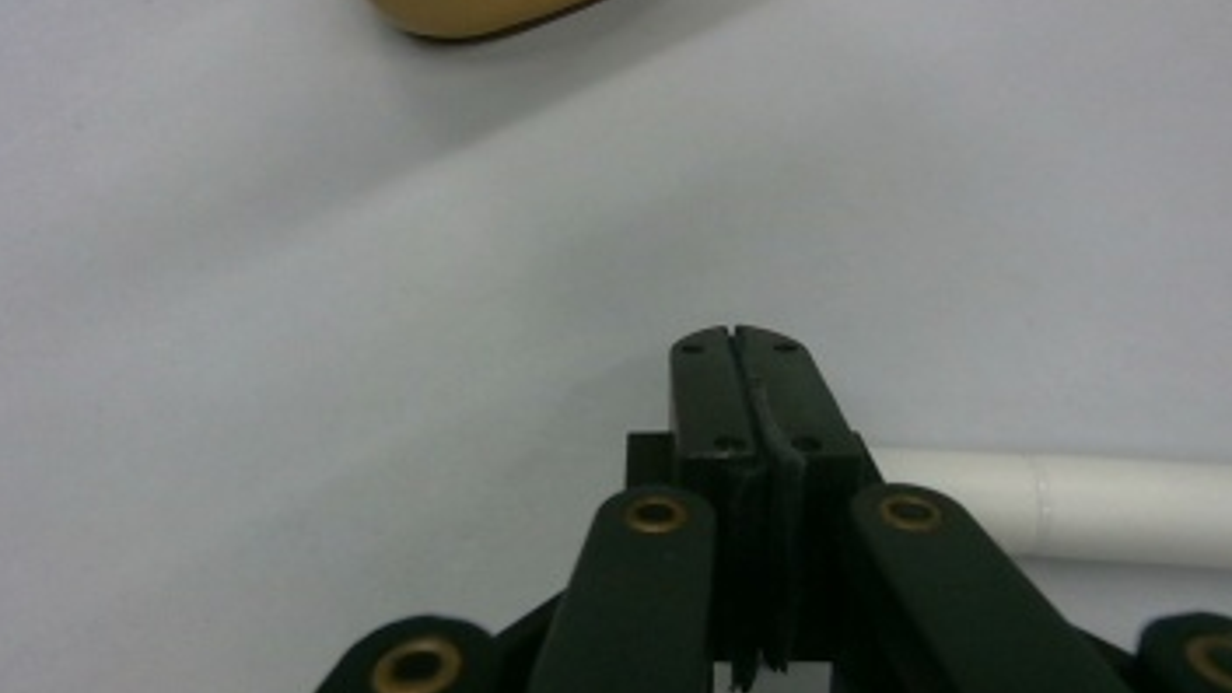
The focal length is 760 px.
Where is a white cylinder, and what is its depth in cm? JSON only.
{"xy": [1065, 505], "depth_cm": 9.7}
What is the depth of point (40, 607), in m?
0.113
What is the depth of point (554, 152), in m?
0.144
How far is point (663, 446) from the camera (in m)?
0.086
